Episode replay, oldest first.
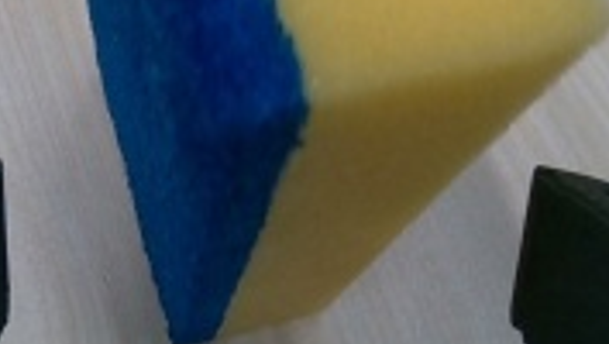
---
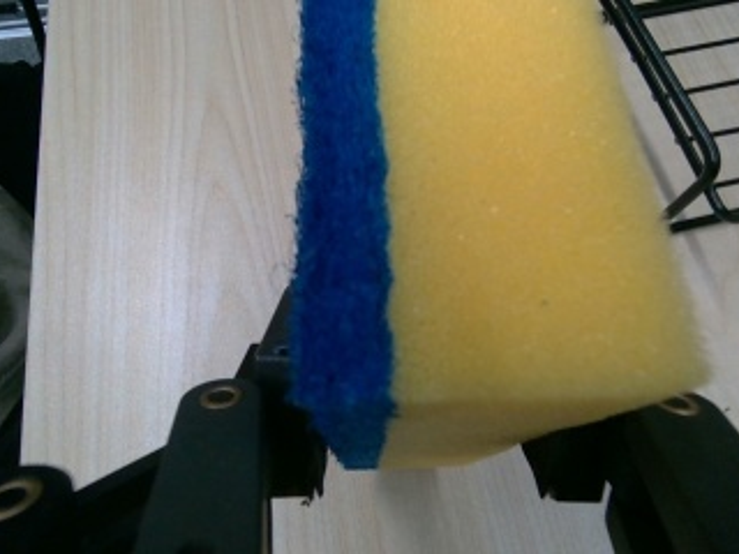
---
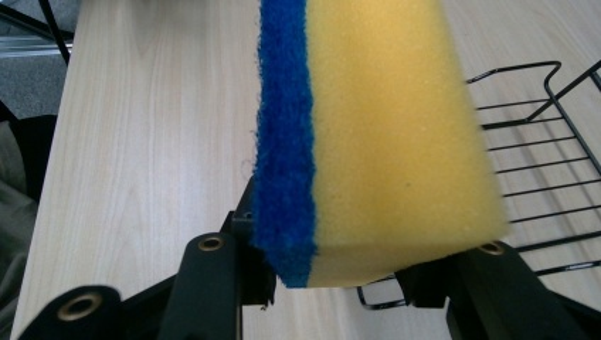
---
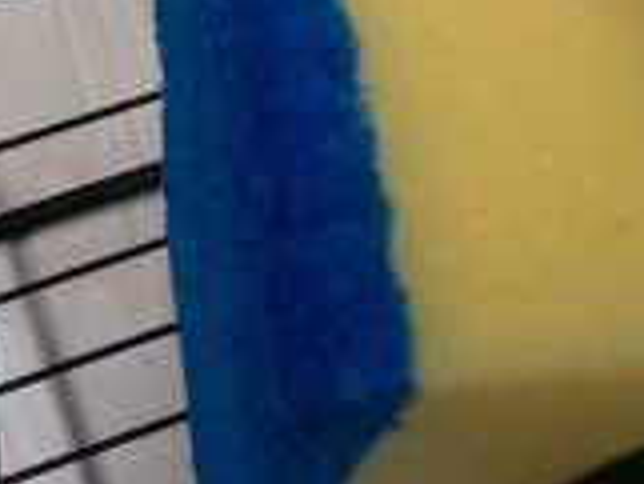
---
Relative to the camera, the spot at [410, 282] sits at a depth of 5.0 centimeters.
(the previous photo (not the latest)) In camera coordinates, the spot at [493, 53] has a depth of 31.0 centimeters.
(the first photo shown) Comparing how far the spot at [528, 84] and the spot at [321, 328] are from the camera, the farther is the spot at [321, 328].
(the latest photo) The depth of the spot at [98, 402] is 18.9 centimeters.
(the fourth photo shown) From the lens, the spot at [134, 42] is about 24.0 centimeters away.
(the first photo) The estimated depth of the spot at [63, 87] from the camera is 17.0 centimeters.
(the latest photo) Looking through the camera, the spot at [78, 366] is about 19.3 centimeters away.
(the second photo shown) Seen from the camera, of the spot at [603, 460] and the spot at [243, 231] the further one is the spot at [243, 231].
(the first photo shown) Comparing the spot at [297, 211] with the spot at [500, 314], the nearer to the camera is the spot at [297, 211].
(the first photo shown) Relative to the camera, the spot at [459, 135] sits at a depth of 7.5 centimeters.
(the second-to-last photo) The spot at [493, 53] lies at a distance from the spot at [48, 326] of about 38.0 centimeters.
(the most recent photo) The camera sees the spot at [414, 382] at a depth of 4.8 centimeters.
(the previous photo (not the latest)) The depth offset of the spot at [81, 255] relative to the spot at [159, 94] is -6.1 centimeters.
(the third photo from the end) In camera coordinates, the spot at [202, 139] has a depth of 20.2 centimeters.
